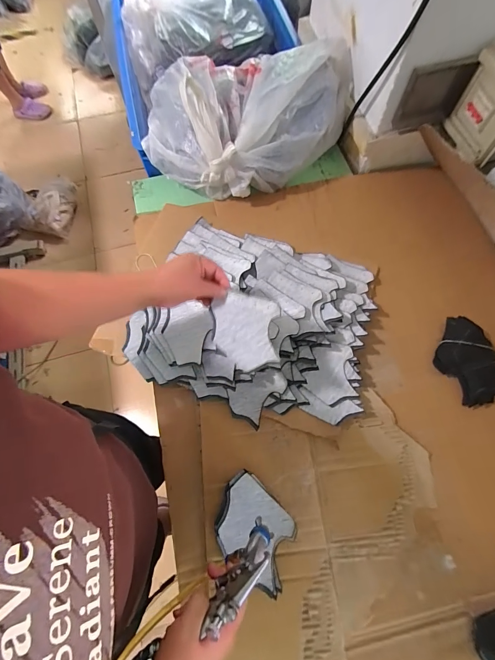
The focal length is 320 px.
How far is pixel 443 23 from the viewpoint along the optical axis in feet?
1.747

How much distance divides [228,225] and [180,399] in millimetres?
389

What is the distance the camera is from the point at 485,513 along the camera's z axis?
48.5 cm

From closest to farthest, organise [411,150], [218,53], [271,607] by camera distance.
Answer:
[271,607] < [411,150] < [218,53]

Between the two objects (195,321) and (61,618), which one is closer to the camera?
(61,618)

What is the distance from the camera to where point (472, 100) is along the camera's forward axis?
60.5 centimetres

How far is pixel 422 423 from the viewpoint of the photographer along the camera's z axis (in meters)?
0.544

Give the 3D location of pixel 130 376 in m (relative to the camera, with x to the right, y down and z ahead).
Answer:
(-0.499, 0.197, 1.377)

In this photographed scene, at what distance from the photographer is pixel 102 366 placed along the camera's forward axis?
4.472ft

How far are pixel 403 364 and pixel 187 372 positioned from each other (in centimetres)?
39.5

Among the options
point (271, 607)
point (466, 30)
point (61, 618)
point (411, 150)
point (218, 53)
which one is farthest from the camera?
point (218, 53)

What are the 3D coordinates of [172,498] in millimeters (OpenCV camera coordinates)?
(-123, 277, 531)

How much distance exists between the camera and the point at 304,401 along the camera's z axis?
0.550m

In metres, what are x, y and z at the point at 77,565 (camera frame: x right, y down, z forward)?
(-0.120, 0.166, 0.228)

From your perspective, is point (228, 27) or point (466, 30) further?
point (228, 27)

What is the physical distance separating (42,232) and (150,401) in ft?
3.365

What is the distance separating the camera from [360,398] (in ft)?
1.767

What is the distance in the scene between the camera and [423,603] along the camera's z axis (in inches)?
17.68

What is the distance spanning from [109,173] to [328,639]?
2.011m

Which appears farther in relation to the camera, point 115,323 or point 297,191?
point 297,191

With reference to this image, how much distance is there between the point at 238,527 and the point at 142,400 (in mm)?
1004

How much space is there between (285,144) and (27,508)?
69.3 cm

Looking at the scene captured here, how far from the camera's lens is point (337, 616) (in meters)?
0.450
